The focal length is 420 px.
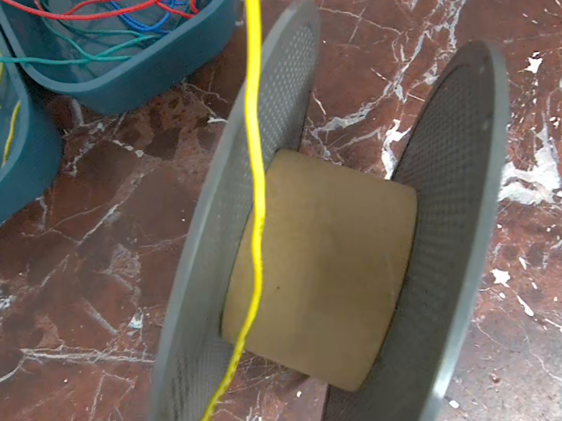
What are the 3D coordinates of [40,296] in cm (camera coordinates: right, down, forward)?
(-18.5, 6.2, 30.0)

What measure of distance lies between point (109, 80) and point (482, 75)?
217 millimetres

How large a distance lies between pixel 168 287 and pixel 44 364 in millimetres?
108

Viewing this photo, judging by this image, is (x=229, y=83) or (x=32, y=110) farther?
(x=229, y=83)

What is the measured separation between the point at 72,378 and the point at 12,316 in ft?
0.22

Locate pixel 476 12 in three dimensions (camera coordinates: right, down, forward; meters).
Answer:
(0.140, -0.135, 0.332)

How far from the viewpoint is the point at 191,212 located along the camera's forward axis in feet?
1.01

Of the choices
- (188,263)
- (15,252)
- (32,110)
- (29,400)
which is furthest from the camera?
(15,252)

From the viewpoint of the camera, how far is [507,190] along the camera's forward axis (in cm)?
30.6

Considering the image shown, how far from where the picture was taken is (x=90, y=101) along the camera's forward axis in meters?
0.28

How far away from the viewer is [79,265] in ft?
1.00

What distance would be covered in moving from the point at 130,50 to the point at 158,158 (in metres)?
0.09

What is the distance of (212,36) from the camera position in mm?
292

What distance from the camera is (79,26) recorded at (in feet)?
1.10

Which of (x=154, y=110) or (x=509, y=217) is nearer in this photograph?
(x=509, y=217)

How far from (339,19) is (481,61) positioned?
0.23 m

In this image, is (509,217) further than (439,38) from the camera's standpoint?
No

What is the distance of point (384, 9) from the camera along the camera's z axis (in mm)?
335

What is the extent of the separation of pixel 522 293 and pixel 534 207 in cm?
5.4

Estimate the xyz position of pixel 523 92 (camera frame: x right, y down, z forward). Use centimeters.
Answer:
(16.6, -7.6, 31.9)

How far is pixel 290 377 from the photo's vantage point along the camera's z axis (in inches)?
11.24

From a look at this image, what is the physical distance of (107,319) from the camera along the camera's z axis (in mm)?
296

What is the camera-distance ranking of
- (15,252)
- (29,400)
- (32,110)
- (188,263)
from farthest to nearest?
(15,252) > (29,400) > (32,110) > (188,263)
